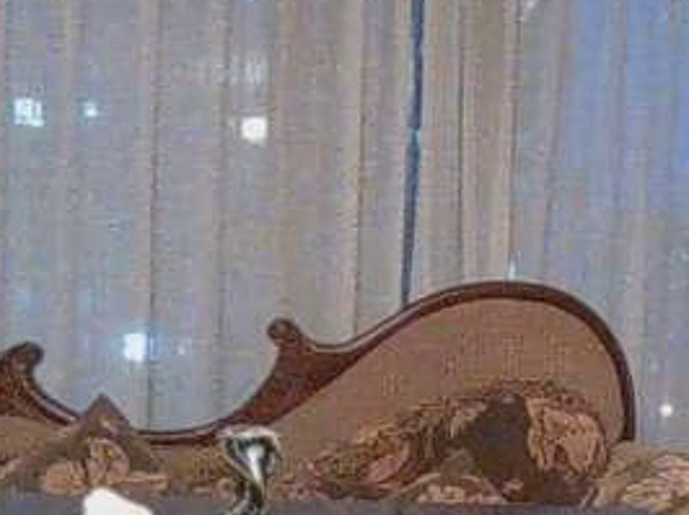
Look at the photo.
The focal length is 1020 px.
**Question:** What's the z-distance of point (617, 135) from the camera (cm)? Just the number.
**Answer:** 299.9

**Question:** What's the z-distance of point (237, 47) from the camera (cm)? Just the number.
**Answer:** 298.6

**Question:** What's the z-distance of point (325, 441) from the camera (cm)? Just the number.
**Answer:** 225.2

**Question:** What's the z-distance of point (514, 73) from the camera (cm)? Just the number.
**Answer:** 301.2

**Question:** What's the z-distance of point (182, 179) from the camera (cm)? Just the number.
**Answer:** 297.4

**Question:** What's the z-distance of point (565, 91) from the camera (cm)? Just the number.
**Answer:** 300.9

